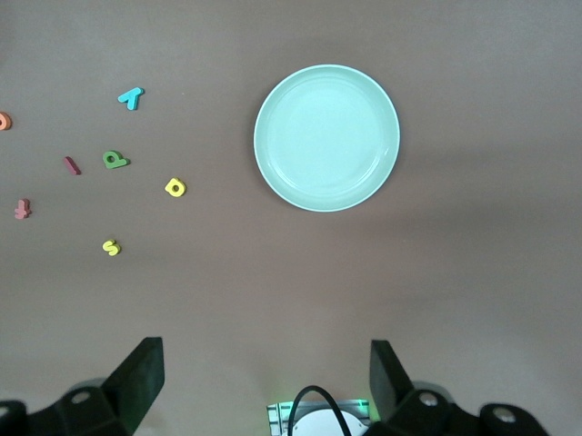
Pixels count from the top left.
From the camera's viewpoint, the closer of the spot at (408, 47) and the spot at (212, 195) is the spot at (408, 47).
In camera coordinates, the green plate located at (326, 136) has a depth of 49.6 cm.
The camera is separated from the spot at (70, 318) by 61.4 cm.
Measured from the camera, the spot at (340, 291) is 58.8 cm away.
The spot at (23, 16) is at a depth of 45.2 cm.
